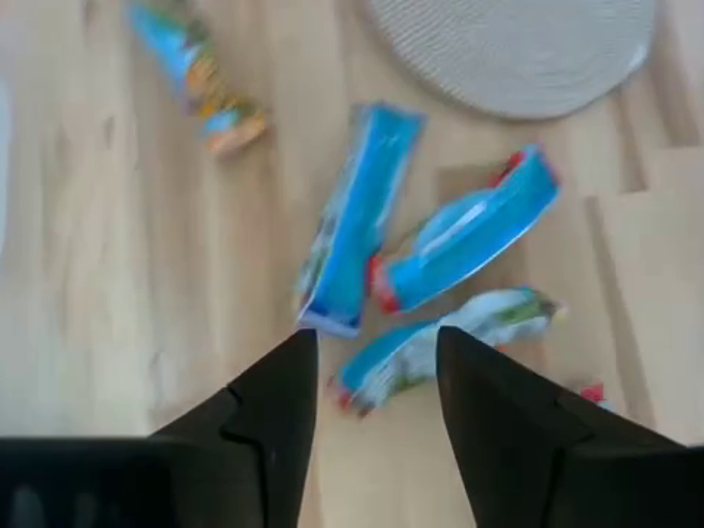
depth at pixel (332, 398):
0.253m
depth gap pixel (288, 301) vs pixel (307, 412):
0.171m
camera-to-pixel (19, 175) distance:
0.251m
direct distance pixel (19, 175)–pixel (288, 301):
0.161m
